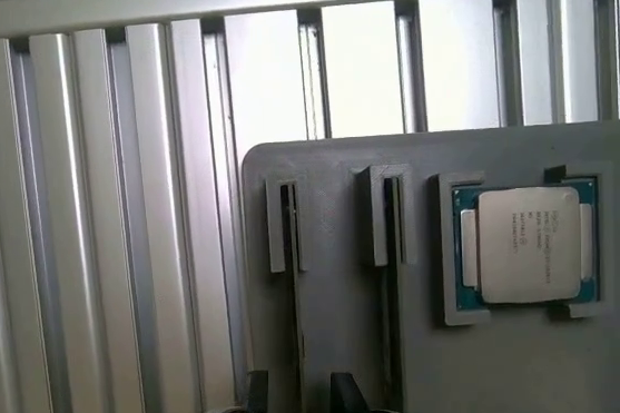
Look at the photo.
How far should the jaws open to grab the processor chip?
approx. 1.5 in
